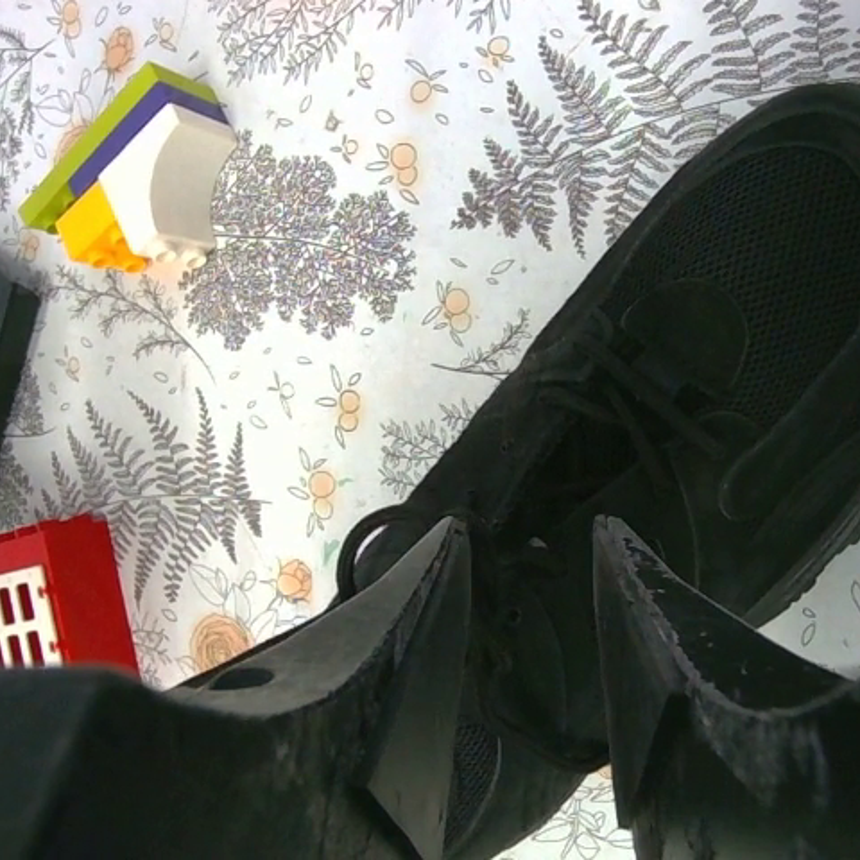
How much more must the gripper move forward for its fingers to be level with the laced tongue @ [629, 421]? No need to be exact.
Answer:
36 millimeters
Tell me which way, left or right, the TCP should go for the laced tongue @ [629, 421].
Answer:
Right
